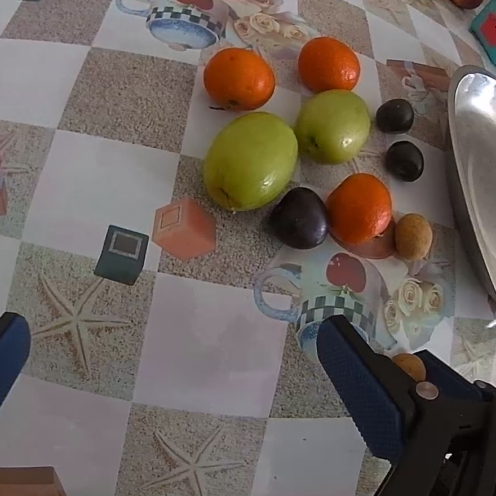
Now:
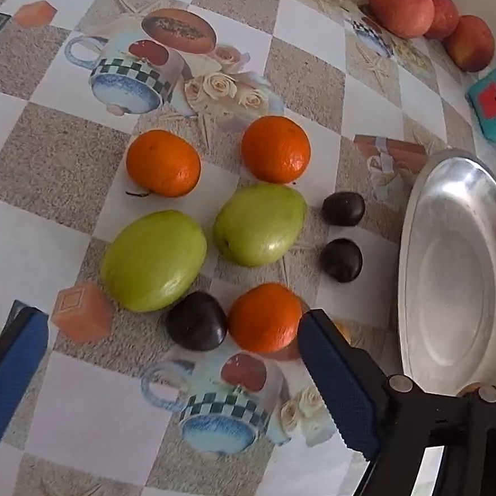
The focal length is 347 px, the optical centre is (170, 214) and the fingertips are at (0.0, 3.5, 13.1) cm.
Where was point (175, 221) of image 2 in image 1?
[268, 117]
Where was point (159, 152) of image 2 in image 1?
[239, 62]
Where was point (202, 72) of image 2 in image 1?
[245, 13]
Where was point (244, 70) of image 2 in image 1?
[281, 11]
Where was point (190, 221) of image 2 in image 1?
[280, 119]
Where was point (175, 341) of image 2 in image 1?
[281, 241]
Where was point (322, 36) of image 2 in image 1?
out of view
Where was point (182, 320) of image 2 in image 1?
[288, 215]
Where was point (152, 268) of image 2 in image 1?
[262, 156]
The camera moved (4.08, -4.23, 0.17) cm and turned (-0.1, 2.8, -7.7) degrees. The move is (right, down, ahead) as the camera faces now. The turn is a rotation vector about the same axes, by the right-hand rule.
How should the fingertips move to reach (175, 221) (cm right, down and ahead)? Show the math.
Match in image 1: (268, 117)
Lens distortion: small
Without the rotation = (268, 117) rotated by (0.1, -2.8, 7.7) degrees = (262, 130)
Parallax in y = 130 - 221 = -91 px
Pixels from centre = 130 - 214 = -84 px
Depth = (focal length × move down - pixels from centre × move ahead) / parallax = (347 × (-4.23) - (-84) × 0.17) / (-91) = (-1467.81 - (-14.28)) / (-91) = -1453.53 / (-91) = 16.0 cm
Right of the camera = (x - centre x) × depth / focal length = (175 - 170) × 16.0 / 347 = 0.2 cm
Down from the camera = (y - centre y) × depth / focal length = (221 - 214) × 16.0 / 347 = 0.3 cm
Offset = (right, down, depth) - fingertips = (0.2, 0.3, 16.0) - (0.0, 3.5, 13.1) = (0.2, -3.2, 2.9) cm
Between the fingers? no
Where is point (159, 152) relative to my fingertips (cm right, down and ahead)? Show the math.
Match in image 1: (239, 62)
Lens distortion: too large to triangulate
Depth ≈ 15.7 cm
Right of the camera = (x - centre x) × depth / focal length = (159 - 170) × 15.7 / 347 = -0.5 cm
Down from the camera = (y - centre y) × depth / focal length = (152 - 214) × 15.7 / 347 = -2.8 cm
Offset = (right, down, depth) - fingertips = (-0.5, -2.8, 15.7) - (0.0, 3.5, 13.1) = (-0.5, -6.3, 2.6) cm
Between the fingers? no
